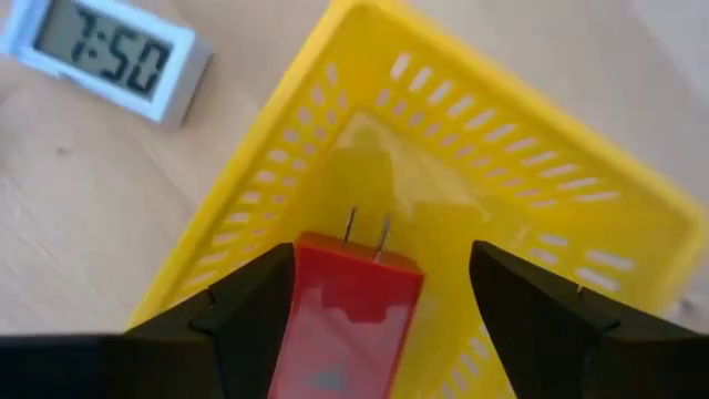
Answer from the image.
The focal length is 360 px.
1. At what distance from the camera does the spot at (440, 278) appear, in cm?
It's 14.7 cm away.
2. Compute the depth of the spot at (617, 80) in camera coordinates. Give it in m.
That's 0.145 m.
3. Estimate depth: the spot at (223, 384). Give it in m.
The depth is 0.061 m.
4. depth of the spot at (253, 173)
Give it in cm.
Maybe 9.1 cm.
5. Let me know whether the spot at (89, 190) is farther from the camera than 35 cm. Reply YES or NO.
NO
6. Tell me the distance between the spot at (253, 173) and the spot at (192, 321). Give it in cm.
Around 4.1 cm.
